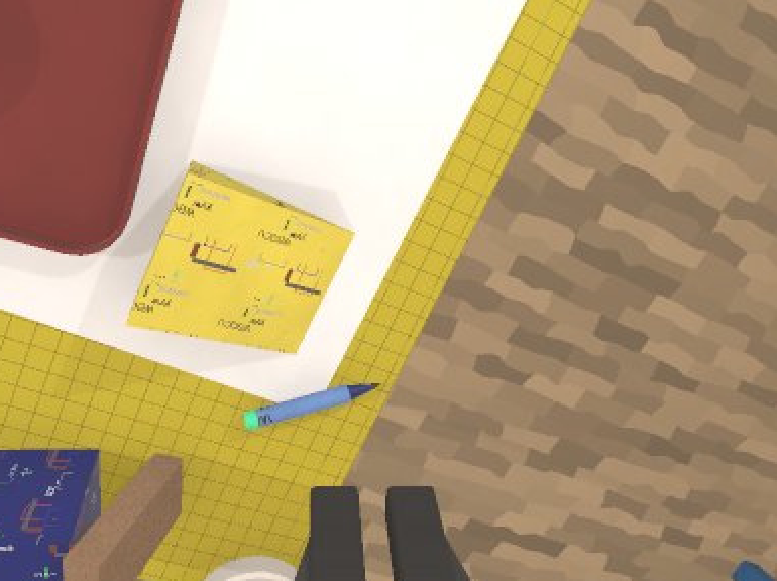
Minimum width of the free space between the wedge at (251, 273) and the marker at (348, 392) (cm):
3.1 cm
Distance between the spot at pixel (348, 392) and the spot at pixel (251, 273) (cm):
11.6 cm
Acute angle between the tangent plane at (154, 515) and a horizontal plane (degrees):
69°
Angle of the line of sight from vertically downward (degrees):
24°
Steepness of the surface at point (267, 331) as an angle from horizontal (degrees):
24°
